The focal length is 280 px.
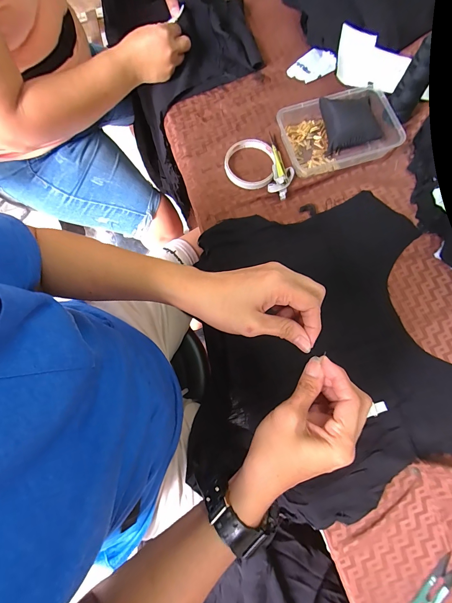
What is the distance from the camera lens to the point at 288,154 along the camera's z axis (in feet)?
1.521

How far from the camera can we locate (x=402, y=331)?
1.352ft

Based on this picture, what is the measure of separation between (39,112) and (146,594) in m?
0.590

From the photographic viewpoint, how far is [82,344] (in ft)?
0.898

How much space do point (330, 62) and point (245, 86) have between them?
0.158 metres

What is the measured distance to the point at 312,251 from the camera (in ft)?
1.432

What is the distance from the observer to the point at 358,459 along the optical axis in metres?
0.369

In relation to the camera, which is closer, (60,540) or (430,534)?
(60,540)

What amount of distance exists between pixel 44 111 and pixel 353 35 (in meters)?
0.485

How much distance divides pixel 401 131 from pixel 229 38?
0.341m

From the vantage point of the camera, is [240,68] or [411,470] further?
[240,68]

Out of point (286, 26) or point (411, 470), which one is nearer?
point (411, 470)

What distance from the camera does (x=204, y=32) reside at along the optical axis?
0.496 m

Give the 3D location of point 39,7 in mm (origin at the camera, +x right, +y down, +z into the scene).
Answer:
(-283, -445, 425)

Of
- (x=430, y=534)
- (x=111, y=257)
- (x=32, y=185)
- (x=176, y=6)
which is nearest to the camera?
(x=111, y=257)

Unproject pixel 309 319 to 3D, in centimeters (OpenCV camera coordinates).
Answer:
(7.7, 1.7, 26.0)

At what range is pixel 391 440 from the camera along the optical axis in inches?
14.74

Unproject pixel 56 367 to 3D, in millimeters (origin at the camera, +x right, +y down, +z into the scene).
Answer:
(-147, 57, 243)

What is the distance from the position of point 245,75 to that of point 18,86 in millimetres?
356

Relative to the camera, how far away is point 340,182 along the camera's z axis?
1.531ft

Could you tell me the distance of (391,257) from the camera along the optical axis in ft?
1.432

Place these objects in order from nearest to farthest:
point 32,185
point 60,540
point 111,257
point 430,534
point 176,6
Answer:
point 60,540
point 111,257
point 430,534
point 176,6
point 32,185

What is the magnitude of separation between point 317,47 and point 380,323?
1.650 ft
